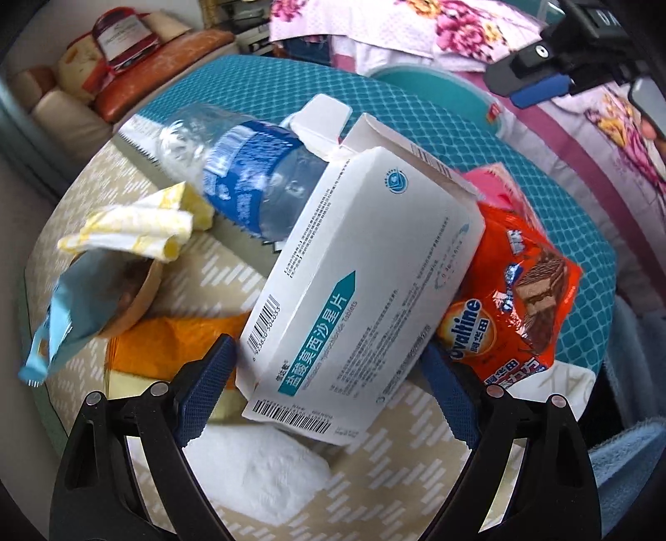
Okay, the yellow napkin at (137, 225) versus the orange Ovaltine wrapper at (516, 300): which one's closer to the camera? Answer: The orange Ovaltine wrapper.
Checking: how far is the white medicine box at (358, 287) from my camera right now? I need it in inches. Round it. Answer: 4 in.
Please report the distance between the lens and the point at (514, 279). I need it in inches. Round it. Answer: 3 in.
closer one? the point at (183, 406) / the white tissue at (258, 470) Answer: The point at (183, 406).
